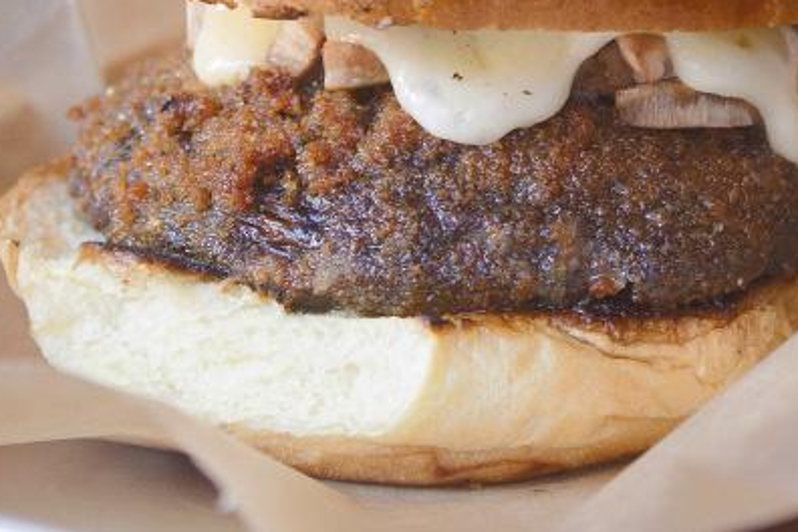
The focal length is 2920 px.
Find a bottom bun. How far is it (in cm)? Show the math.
Position in the image: (381, 359)
Endpoints: (31, 317), (744, 371)
Size in the image = √((744 - 31)² + (371 - 317)²) = 715 px
Physical size ≈ 8.7 cm
Depth = focal length · physical size / size in the image = 2920 · 8.7 / 715 = 35.5 cm
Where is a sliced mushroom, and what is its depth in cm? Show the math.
Position in the image: (680, 107)
Endpoints: (617, 103), (756, 113)
Size in the image = √((756 - 617)² + (113 - 103)²) = 139 px
Physical size ≈ 1.7 cm
Depth = focal length · physical size / size in the image = 2920 · 1.7 / 139 = 35.7 cm
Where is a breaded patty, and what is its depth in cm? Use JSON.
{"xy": [476, 204], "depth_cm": 35.4}
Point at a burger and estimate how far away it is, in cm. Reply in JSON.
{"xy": [478, 39], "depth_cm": 35.6}
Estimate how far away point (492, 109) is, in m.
0.354
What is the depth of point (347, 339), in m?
0.350
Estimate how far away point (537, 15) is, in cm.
33.7
